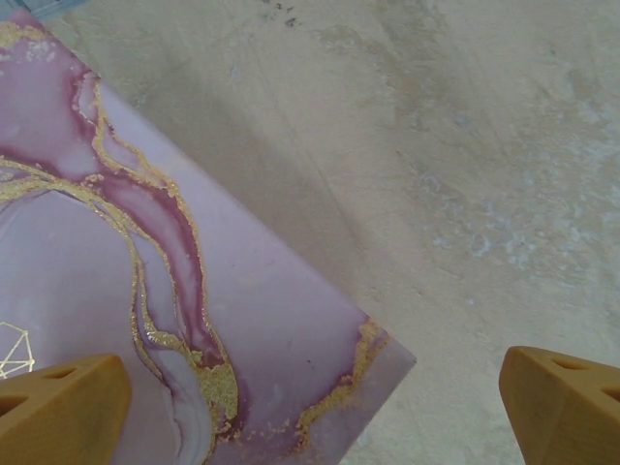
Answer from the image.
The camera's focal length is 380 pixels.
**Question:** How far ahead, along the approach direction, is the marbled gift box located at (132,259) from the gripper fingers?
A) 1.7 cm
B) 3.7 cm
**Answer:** A

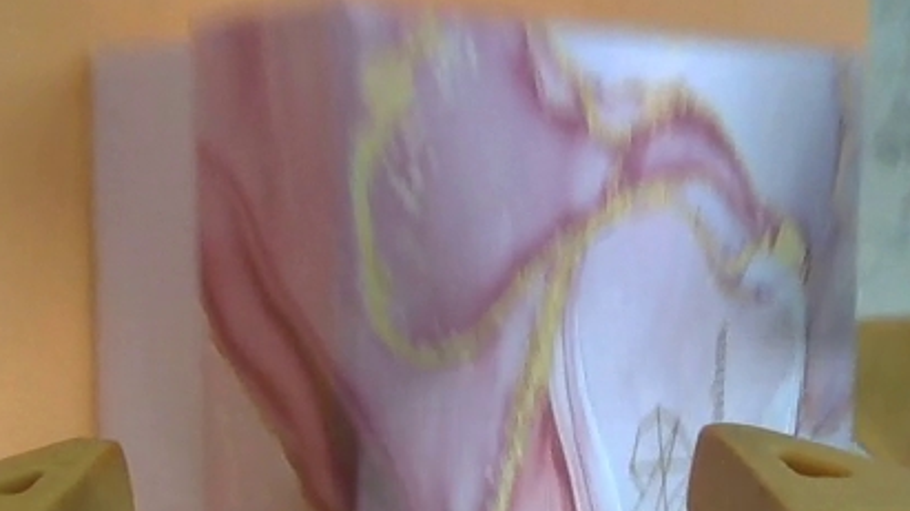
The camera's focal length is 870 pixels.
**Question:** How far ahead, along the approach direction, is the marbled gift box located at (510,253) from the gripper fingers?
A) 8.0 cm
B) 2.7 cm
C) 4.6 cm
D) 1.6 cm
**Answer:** B

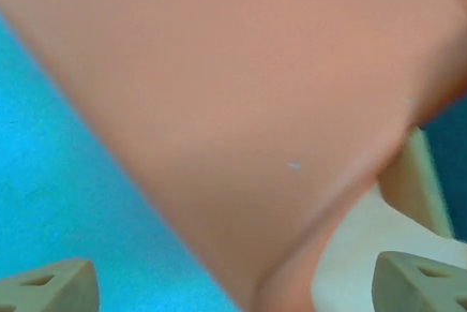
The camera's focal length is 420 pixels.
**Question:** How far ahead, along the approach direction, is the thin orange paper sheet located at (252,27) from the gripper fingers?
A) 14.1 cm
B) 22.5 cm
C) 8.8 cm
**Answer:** C

